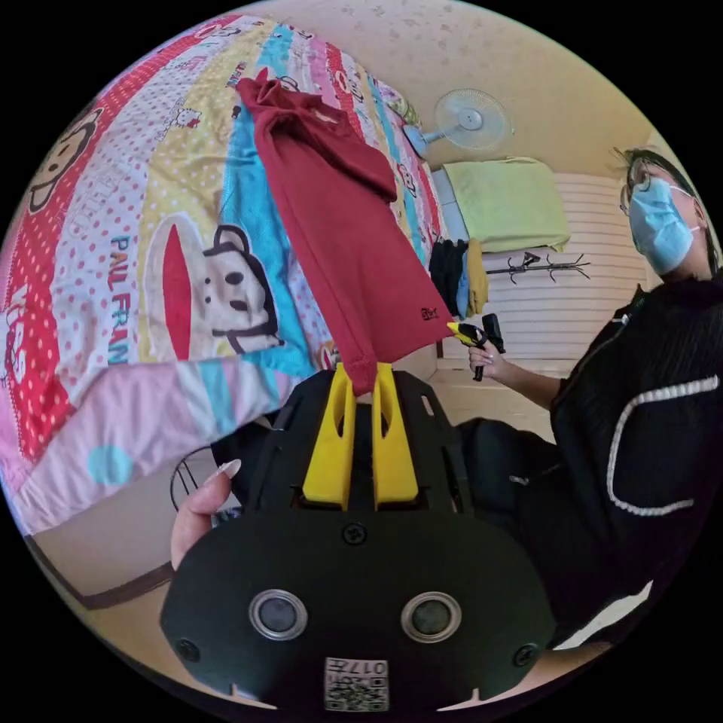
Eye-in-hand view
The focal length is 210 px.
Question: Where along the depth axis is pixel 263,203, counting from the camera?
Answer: around 24.6 centimetres

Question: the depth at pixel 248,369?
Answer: around 23.8 centimetres

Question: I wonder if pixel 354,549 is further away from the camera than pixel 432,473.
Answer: nope

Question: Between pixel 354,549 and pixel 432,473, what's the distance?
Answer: around 3.7 centimetres

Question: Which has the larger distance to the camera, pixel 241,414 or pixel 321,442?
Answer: pixel 241,414

